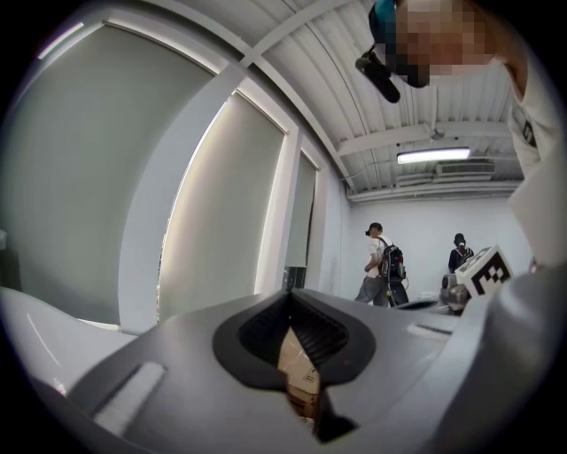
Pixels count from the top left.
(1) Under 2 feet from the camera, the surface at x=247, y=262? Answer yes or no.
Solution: no
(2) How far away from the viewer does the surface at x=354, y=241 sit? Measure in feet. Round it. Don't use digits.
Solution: eight feet
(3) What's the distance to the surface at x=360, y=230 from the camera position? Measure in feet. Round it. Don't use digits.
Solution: eight feet
